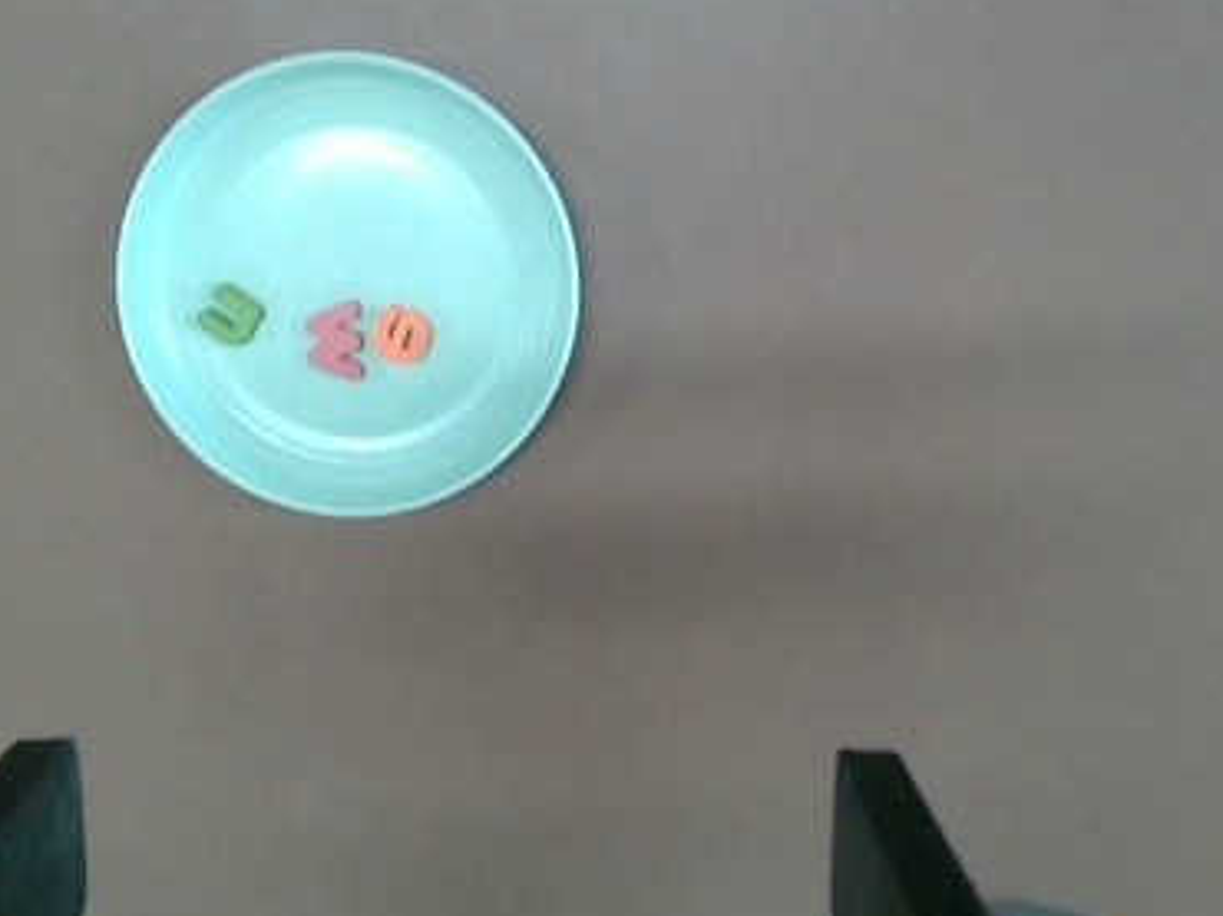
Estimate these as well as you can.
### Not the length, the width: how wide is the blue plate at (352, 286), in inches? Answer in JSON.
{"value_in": 7.8}

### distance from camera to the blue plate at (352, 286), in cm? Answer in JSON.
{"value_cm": 56.5}

